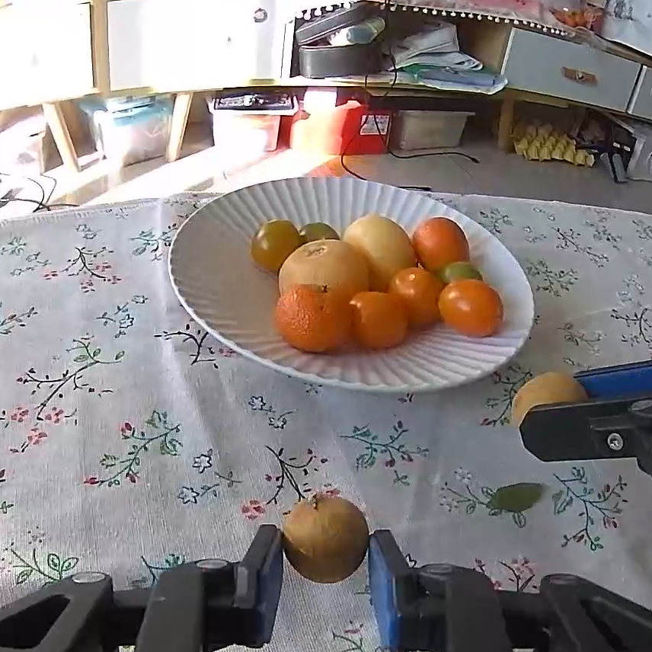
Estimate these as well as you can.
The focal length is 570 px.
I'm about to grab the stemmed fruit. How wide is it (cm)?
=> That'd be about 2.4 centimeters.
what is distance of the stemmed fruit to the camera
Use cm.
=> Around 14.6 centimeters.
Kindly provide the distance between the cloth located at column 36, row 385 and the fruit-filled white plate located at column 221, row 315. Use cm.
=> Around 10.7 centimeters.
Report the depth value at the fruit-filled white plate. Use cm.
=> It's about 28.1 centimeters away.
